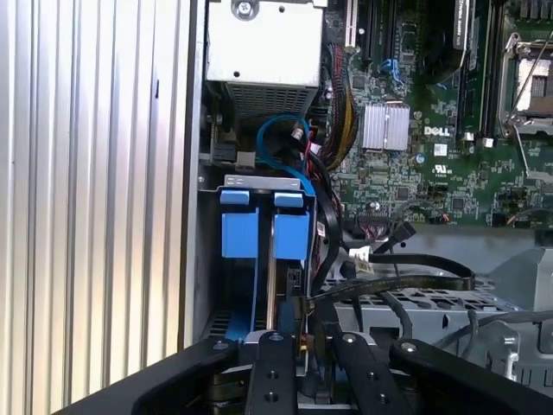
For this image, is the camera closer to the point at (x=68, y=238) or not, when compared with the drive cage at (x=432, y=303)?
(a) No (b) Yes
Answer: a
Estimate how far from the lens the point at (x=113, y=120) is.
(a) 0.60 meters (b) 0.34 meters
Answer: b
Please tell me the depth of the point at (x=126, y=312) as seen from the camera.
(a) 0.35 meters (b) 0.18 meters (c) 0.70 meters (d) 1.39 meters
Answer: a
What's the depth of the point at (x=232, y=118) in this frame?
(a) 0.09 meters (b) 0.23 meters (c) 0.14 meters (d) 0.06 meters
Answer: b
